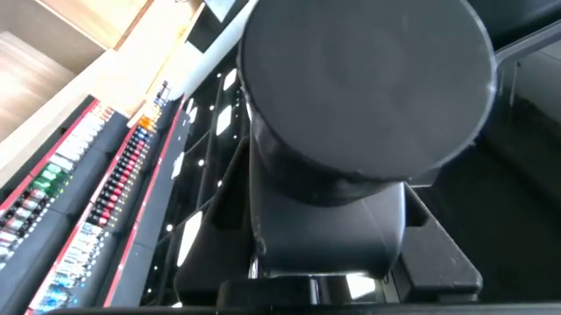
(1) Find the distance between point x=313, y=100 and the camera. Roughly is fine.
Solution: About 5 cm
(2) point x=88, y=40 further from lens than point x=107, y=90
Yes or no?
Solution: No
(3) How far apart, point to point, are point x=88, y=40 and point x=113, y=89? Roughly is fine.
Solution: About 19 cm
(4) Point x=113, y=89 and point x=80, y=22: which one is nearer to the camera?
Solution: Point x=80, y=22
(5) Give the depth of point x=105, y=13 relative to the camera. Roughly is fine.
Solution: About 90 cm
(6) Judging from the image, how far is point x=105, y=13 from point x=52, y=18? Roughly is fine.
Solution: About 15 cm
